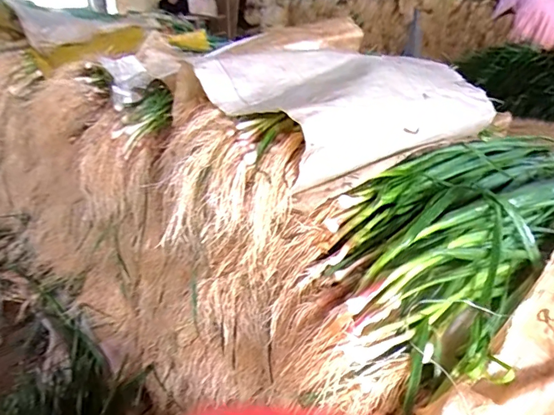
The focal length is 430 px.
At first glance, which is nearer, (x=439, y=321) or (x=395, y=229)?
(x=439, y=321)

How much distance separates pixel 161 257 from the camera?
728 mm

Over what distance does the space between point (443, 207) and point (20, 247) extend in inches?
49.34

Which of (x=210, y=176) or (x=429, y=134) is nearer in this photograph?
(x=210, y=176)

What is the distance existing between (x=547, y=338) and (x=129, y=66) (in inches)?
39.65

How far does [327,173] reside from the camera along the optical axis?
1.857ft

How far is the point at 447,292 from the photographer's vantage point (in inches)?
18.31

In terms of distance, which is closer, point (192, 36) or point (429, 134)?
point (429, 134)

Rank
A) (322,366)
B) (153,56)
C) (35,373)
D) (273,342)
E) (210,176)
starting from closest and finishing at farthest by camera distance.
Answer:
1. (322,366)
2. (273,342)
3. (210,176)
4. (35,373)
5. (153,56)

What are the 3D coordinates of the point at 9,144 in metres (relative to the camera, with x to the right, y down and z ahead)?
(-0.790, -0.186, 1.268)

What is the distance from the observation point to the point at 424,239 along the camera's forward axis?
0.491 m

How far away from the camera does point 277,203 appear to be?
0.542m

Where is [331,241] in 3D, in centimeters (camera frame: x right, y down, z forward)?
(6.7, 4.2, 52.8)

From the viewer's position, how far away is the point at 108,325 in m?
1.024

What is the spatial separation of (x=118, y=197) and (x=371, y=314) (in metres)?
0.489

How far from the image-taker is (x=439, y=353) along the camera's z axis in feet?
1.462

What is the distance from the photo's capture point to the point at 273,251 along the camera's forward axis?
1.774 feet

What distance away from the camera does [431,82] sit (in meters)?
0.768

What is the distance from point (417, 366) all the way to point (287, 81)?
0.438 m

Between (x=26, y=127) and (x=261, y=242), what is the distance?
94.7cm

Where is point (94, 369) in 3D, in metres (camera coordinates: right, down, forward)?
(-0.425, 0.377, 1.002)

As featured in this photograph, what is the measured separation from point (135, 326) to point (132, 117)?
1.565 ft

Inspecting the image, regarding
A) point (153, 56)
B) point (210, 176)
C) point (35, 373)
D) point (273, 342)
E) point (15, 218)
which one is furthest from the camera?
point (15, 218)
